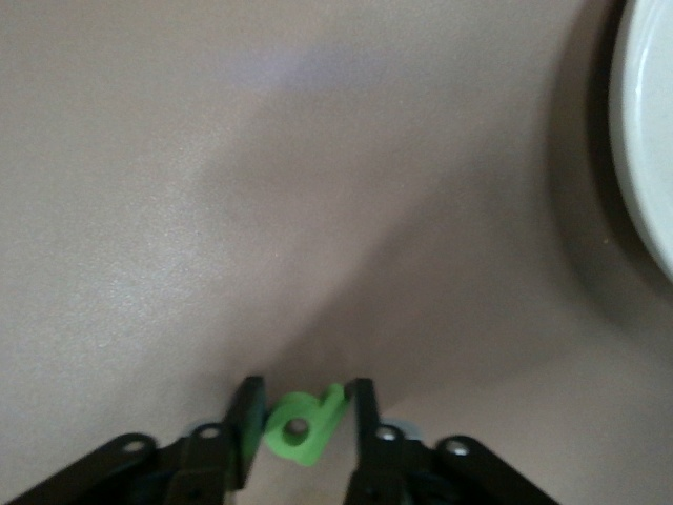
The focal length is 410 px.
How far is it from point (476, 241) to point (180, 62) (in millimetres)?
127

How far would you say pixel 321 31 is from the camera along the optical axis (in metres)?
0.144

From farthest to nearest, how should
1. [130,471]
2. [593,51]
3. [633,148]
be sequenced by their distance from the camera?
[593,51] → [633,148] → [130,471]

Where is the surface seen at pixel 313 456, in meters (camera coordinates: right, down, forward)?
(-0.010, 0.078, 0.156)

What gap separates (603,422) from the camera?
6.77 inches

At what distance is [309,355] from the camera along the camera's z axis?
0.159m

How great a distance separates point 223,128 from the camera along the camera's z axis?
5.75 inches

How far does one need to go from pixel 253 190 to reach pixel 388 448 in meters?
0.097

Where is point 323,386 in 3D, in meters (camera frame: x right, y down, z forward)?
(-0.006, 0.052, 0.161)

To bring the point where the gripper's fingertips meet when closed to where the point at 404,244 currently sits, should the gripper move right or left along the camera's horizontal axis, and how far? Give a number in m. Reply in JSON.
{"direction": "right", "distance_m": 0.036}

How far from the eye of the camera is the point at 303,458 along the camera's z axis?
15.6cm

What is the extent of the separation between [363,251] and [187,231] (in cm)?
6.6

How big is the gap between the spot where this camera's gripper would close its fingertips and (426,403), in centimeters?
4.6

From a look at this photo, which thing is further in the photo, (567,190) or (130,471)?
(567,190)

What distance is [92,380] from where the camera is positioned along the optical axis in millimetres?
154

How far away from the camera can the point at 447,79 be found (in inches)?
5.87

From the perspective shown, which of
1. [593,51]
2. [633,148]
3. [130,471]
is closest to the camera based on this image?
[130,471]

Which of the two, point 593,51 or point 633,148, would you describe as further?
point 593,51

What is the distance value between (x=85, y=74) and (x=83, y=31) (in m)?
0.014

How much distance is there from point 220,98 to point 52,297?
96 millimetres

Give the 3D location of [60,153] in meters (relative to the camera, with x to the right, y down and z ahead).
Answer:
(-0.099, -0.036, 0.143)

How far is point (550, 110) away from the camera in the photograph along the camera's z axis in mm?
152

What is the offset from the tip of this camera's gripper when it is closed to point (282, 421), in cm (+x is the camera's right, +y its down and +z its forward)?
(-1.1, 0.3, -1.1)

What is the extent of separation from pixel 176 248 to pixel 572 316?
0.158 m

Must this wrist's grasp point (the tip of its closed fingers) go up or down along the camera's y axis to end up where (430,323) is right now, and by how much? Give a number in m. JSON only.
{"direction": "up", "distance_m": 0.032}

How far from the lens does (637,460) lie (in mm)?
176
